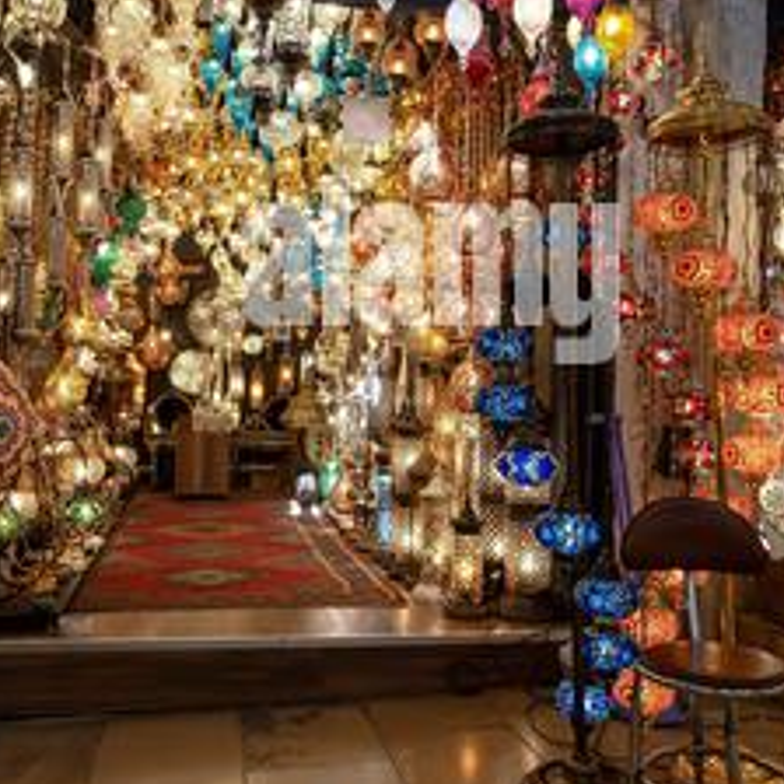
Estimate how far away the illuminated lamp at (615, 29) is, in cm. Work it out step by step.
Edges: (614, 4), (614, 61)
Real size ≈ 23.1 cm
Size in the image = 61 − 4 = 57 px
Focal length ≈ 840 px
Distance = focal length × real size ÷ size in the image = 840 × 23.1 ÷ 57 = 340.4 cm
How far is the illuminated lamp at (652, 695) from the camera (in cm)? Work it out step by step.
Edges: (613, 685), (679, 715)
Real size ≈ 26.3 cm
Size in the image = √((679 − 613)² + (715 − 685)²) = 72 px
Distance = focal length × real size ÷ size in the image = 840 × 26.3 ÷ 72 = 306.8 cm
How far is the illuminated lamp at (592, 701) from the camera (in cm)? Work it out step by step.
Edges: (554, 702), (612, 702)
Real size ≈ 20.0 cm
Size in the image = 612 − 554 = 58 px
Distance = focal length × real size ÷ size in the image = 840 × 20.0 ÷ 58 = 289.7 cm
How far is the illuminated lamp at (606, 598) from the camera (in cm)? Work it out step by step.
Edges: (575, 598), (637, 598)
Real size ≈ 20.6 cm
Size in the image = 637 − 575 = 62 px
Distance = focal length × real size ÷ size in the image = 840 × 20.6 ÷ 62 = 279.1 cm
